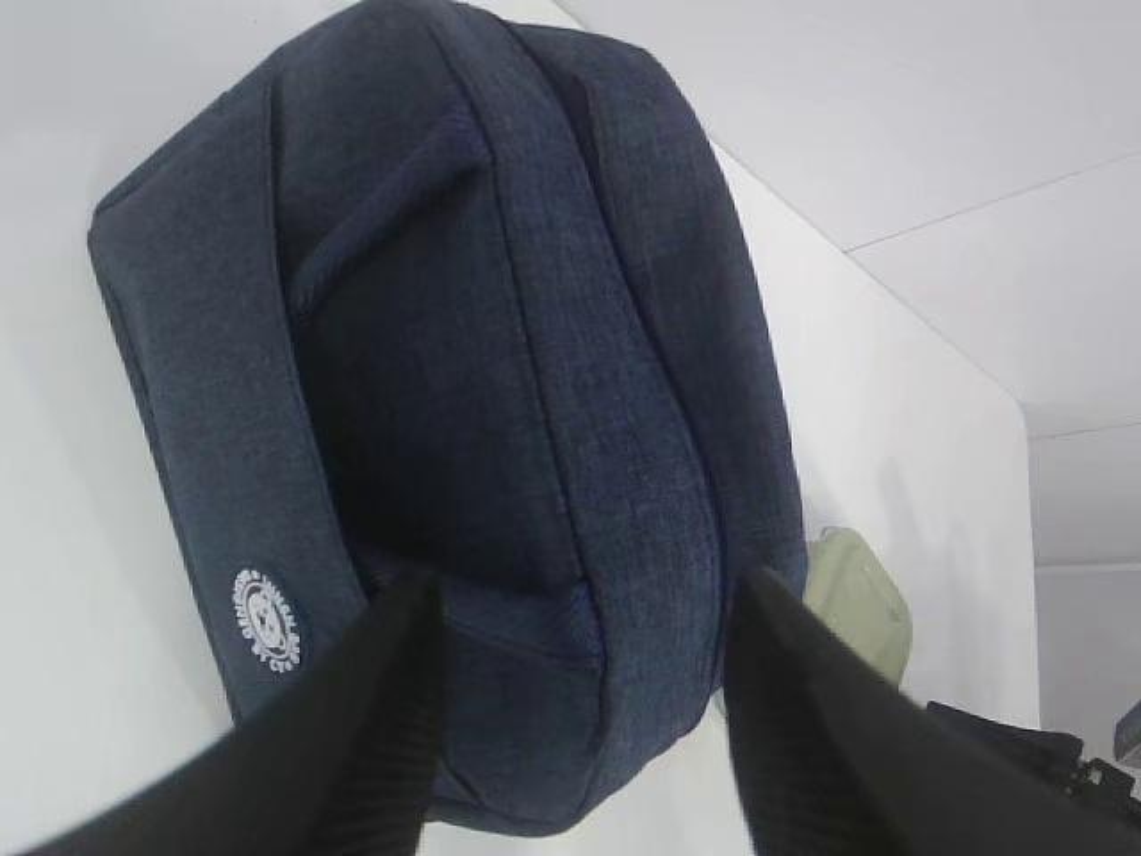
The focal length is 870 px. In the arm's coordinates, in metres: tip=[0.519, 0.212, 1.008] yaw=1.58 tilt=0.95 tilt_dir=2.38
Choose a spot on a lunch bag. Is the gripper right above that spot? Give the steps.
Lunch bag: pixel (480, 393)
Going straight down, the gripper lands at: (62, 624)
Error right in the picture ≈ 0.032 m
Error up in the picture ≈ 0.053 m
Picture right, in the arm's axes = (cos(yaw), sin(yaw)) = (cos(1.58), sin(1.58)) = (-0.009, 1.000)
Picture up, in the arm's axes = (-sin(yaw), cos(yaw)) = (-1.000, -0.009)
Move = error right * picture right + error up * picture up = 0.032 * (-0.009, 1.000) + 0.053 * (-1.000, -0.009) = (-0.053, 0.032) m
Goal = tip + move = (0.519, 0.212) + (-0.053, 0.032) = (0.466, 0.244) m
Distance to move = sqrt((-0.053)^2 + 0.032^2) = 0.062 m
Lined up (within 0.02 m)? 0.062 >= 0.02, so no
